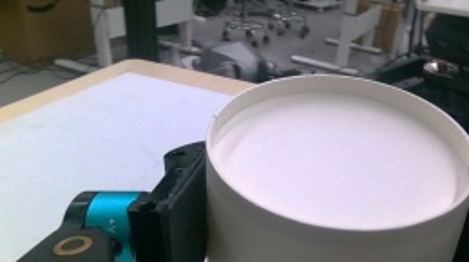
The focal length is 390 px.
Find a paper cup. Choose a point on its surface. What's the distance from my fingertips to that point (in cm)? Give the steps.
Where the fingertips would meet: at (321, 191), depth: about 11.4 cm
Paper cup: at (343, 161), depth: about 8.1 cm
Forward = object depth - fingertip depth = 8.1 - 11.4 = -3.3 cm
Right of the fingertips: about 0.2 cm
Down from the fingertips: about -0.8 cm
Total distance = sqrt(forward^2 + right^2 + down^2) = sqrt((-3.3)^2 + 0.2^2 + (-0.8)^2) = 3.4 cm
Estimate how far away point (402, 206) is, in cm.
7.2
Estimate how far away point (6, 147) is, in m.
0.401
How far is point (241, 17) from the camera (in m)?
3.491
